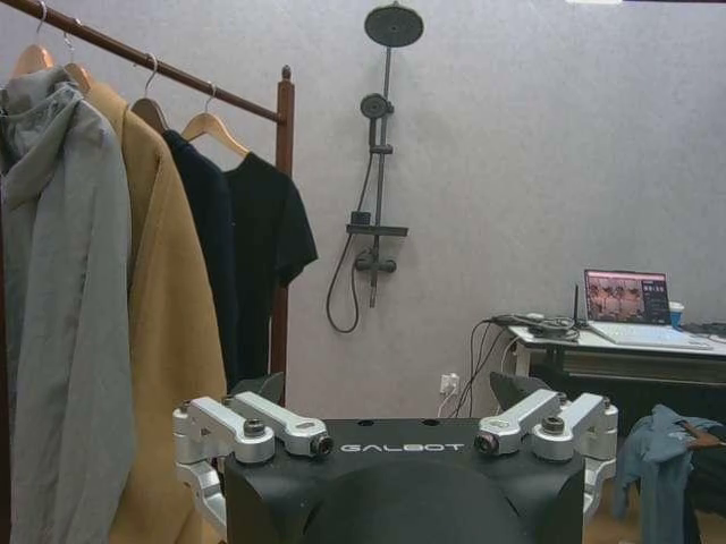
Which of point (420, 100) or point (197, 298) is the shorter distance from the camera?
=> point (197, 298)
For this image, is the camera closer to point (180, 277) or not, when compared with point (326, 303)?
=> yep
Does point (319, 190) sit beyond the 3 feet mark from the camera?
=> yep
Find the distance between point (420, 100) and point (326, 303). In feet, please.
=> 3
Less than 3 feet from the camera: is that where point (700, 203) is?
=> nope
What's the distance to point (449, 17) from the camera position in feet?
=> 7
